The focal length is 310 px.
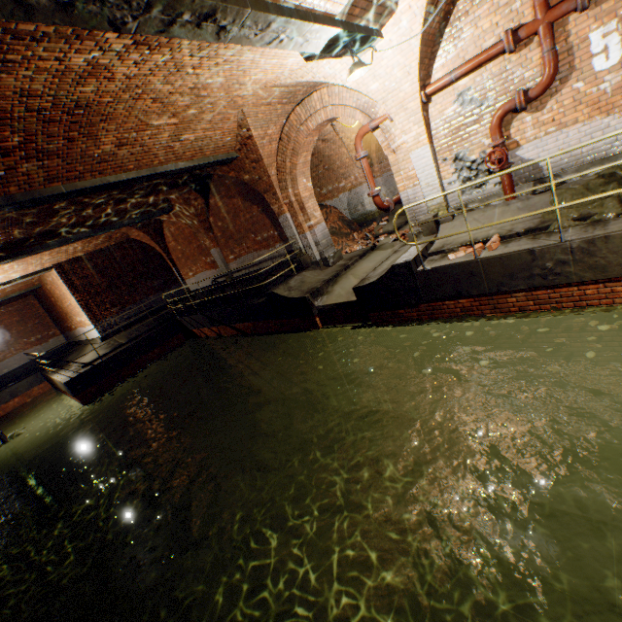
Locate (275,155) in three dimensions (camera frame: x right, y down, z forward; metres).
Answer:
(-1.12, -4.91, 9.79)

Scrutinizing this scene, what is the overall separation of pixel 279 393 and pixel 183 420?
5483mm

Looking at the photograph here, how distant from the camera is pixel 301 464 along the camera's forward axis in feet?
33.0

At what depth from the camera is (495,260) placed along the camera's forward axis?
5.50 meters

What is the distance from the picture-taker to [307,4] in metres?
4.22

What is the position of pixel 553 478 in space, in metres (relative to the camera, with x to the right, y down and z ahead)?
(4.89, 3.38, 6.27)

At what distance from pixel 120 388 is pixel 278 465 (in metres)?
7.79

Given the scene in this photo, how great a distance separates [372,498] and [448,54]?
33.5 feet

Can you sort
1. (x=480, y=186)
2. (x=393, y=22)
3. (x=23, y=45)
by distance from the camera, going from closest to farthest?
(x=23, y=45) → (x=393, y=22) → (x=480, y=186)

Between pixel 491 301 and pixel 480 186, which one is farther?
pixel 480 186

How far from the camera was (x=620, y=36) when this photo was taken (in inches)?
196

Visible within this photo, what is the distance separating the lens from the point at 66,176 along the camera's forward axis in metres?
6.12

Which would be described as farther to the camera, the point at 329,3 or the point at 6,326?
the point at 6,326

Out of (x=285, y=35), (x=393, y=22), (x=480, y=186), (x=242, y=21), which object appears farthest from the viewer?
(x=480, y=186)

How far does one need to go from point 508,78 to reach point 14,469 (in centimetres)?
1992

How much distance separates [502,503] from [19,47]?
10.2m

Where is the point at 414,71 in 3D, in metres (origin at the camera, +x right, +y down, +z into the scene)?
(2.12, -4.90, 6.36)

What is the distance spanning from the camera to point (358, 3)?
4.81 metres

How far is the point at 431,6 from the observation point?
5.53m

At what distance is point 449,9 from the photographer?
19.6 ft

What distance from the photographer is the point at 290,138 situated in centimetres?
924

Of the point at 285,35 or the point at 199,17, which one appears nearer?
the point at 199,17

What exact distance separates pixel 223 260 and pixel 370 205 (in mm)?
7334
